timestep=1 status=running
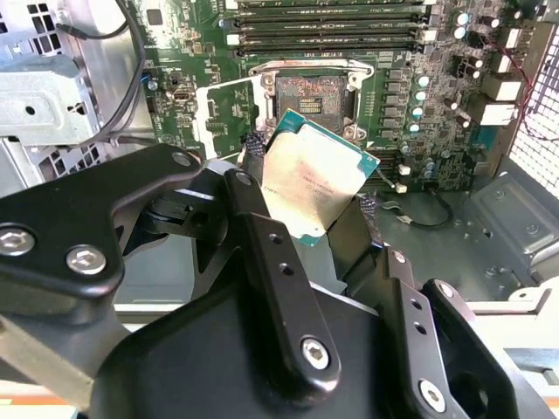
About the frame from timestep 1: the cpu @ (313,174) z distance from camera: 6 in.
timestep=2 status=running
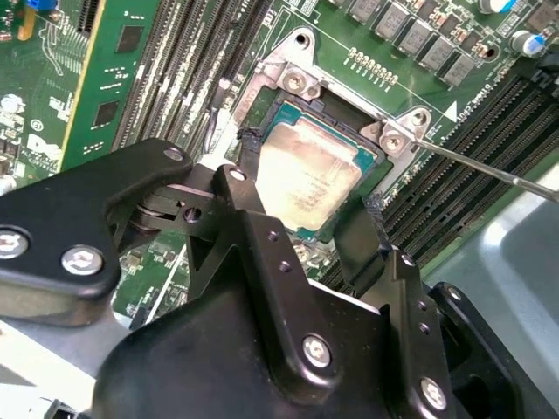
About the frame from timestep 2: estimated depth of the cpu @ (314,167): 6 in.
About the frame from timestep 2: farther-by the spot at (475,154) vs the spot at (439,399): 3 in.
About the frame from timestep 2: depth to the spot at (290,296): 3 in.
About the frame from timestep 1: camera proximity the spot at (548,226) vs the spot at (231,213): The spot at (231,213).
